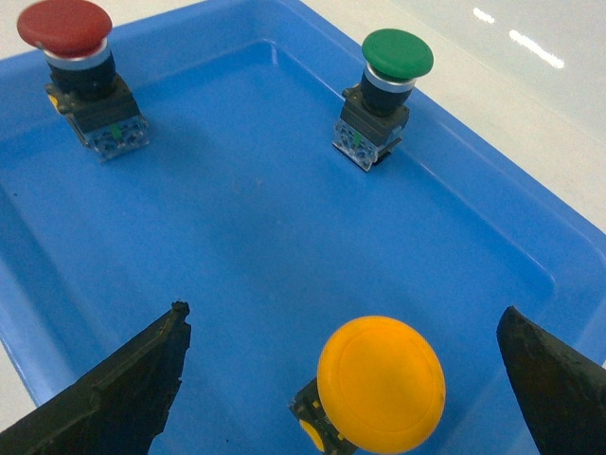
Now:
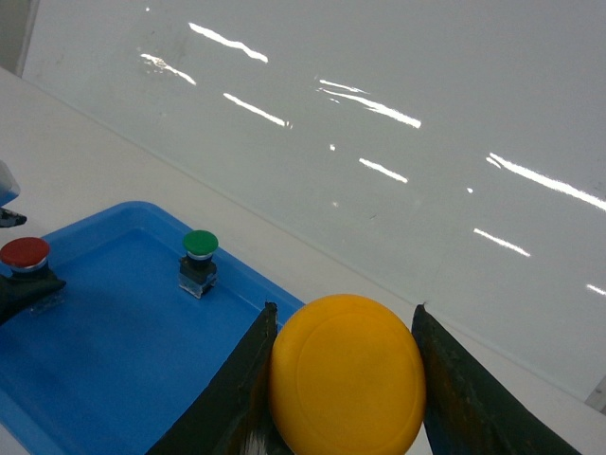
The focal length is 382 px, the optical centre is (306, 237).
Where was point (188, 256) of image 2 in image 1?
[368, 81]
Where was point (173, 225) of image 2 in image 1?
[328, 35]
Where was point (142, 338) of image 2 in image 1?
[270, 227]
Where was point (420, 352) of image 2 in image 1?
on the gripper
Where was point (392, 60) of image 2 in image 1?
out of view
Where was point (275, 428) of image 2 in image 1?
on the gripper
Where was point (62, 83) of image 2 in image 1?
out of view
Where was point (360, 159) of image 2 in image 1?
out of view
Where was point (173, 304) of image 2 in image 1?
[322, 175]
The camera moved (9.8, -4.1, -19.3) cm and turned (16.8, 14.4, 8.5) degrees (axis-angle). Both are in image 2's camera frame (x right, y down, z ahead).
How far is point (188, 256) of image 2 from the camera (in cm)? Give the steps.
In image 1: (368, 81)
Lens distortion: small
Corrected for the turn = (368, 81) rotated by (-16.8, -14.4, -8.5) degrees = (256, 201)
Disparity in x = 256 - 188 = 68 px
Pixels from centre = 256 - 306 = -50 px
Depth = (focal length * move right - pixels from centre * move ahead) / disparity = (382 * 9.8 - (-50) * (-19.3)) / 68 = (3743.6 - 965) / 68 = 2778.6 / 68 = 40.9 cm
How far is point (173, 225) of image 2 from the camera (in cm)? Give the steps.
In image 1: (328, 35)
Lens distortion: small
Corrected for the turn = (328, 35) rotated by (-16.8, -14.4, -8.5) degrees = (213, 165)
Disparity in y = 165 - 225 = -60 px
Pixels from centre = 165 - 237 = -72 px
Depth = (focal length * move down - pixels from centre * move ahead) / disparity = (382 * (-4.1) - (-72) * (-19.3)) / (-60) = (-1566.2 - 1389.6) / (-60) = -2955.8 / (-60) = 49.3 cm
